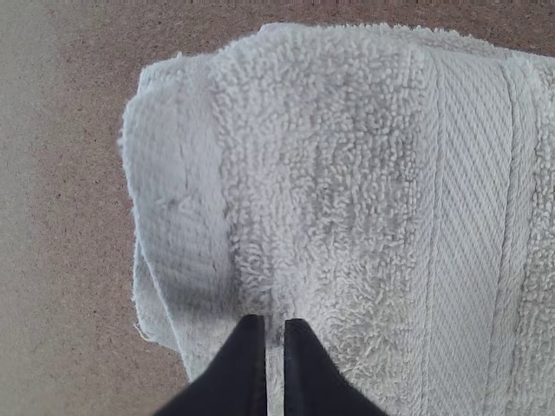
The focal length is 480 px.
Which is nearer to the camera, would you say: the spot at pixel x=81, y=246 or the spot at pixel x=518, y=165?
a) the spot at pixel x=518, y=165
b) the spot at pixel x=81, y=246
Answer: a)
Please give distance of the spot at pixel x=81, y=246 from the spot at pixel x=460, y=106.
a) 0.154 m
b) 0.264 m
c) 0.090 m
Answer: a)
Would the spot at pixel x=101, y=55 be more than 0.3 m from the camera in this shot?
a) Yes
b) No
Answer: b)
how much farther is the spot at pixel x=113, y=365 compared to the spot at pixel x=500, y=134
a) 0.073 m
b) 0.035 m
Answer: a)
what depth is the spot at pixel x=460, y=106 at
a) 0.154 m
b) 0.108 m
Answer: b)
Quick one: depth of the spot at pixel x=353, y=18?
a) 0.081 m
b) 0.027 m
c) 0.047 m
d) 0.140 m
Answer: d)
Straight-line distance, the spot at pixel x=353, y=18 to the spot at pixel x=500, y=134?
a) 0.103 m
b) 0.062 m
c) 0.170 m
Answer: b)
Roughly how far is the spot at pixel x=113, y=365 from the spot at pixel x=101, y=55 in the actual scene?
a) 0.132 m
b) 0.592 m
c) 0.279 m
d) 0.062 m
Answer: a)
